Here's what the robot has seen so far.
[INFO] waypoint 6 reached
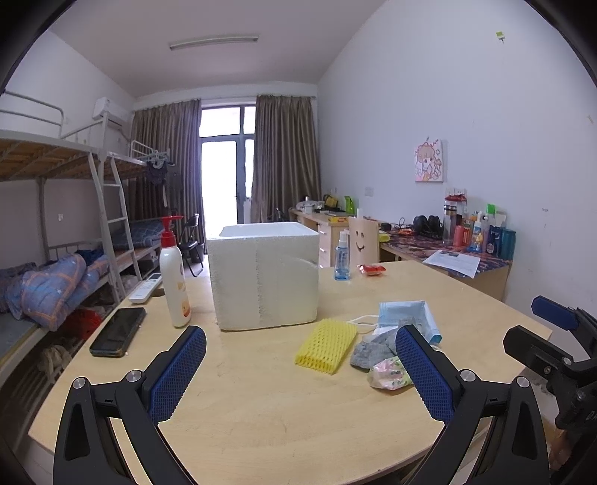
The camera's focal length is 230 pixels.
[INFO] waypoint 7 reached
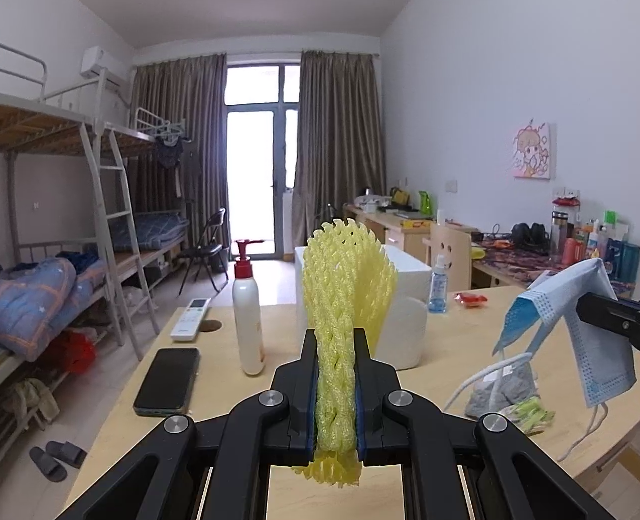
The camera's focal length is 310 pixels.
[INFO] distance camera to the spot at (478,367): 42.9 cm
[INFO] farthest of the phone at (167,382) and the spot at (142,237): The spot at (142,237)
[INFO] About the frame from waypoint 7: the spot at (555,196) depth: 117.6 cm
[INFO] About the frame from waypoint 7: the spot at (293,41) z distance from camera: 330.7 cm
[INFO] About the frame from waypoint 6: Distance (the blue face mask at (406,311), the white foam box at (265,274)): 25.1 cm
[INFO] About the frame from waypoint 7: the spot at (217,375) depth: 43.1 cm
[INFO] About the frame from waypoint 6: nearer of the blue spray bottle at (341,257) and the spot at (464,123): The blue spray bottle at (341,257)
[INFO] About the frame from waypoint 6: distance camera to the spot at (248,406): 22.0 cm
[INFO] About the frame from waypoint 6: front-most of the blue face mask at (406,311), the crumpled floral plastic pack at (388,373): The crumpled floral plastic pack
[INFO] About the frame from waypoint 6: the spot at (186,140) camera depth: 309.1 cm
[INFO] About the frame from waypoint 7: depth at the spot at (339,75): 345.2 cm
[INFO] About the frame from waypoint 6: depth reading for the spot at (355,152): 240.2 cm
